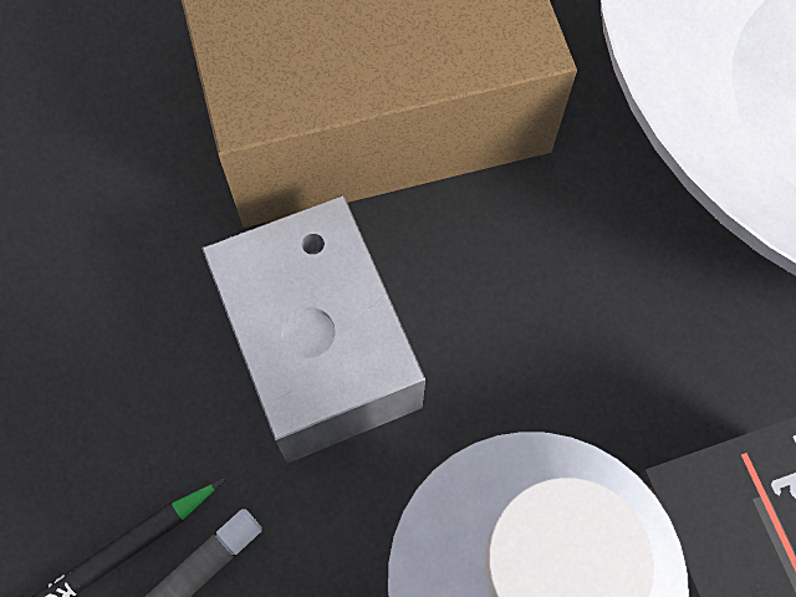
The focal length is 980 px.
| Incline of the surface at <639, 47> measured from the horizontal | 43° |
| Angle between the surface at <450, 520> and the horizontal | 55° |
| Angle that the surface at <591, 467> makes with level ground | 54° |
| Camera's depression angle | 70° |
